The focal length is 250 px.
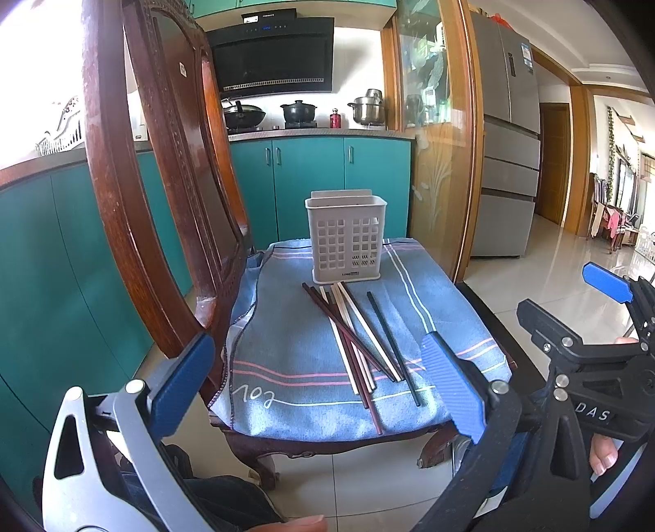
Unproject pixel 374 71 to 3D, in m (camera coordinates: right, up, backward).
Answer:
(0.486, 1.616, -1.594)

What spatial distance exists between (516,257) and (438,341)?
2200mm

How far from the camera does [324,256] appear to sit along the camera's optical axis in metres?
0.461

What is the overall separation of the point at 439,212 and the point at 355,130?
687 millimetres

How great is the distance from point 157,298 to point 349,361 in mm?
237

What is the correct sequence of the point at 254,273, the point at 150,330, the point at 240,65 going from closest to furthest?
the point at 150,330 < the point at 254,273 < the point at 240,65

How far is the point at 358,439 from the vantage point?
0.728 feet

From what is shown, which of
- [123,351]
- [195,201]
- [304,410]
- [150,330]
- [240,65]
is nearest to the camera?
[150,330]

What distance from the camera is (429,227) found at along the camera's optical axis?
4.391 ft

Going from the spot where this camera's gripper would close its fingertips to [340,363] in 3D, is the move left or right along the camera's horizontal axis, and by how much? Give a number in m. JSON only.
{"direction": "right", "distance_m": 0.031}

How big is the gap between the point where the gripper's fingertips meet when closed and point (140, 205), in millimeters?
169

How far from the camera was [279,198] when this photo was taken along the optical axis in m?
1.508

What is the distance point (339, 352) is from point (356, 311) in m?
0.092

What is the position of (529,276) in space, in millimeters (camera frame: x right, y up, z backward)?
(1558, -81, -1345)

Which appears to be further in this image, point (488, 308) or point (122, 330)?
point (488, 308)

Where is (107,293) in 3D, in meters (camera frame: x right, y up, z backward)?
(-0.687, -0.095, -0.613)

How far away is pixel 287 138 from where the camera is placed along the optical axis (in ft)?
4.422

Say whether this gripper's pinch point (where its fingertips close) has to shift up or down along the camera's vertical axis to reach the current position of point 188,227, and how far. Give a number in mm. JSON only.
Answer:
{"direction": "up", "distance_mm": 80}

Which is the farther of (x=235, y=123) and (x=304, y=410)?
(x=235, y=123)

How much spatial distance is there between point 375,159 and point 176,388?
1.572 meters

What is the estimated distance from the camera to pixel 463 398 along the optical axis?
66mm

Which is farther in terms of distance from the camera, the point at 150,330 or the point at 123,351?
the point at 123,351

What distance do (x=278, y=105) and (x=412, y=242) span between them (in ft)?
5.563

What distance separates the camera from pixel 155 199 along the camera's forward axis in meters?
0.874

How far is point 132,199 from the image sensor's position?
6.10 inches

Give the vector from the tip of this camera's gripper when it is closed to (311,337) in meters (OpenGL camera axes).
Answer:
(-0.006, -0.067, -0.216)

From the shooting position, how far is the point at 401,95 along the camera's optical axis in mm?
1487
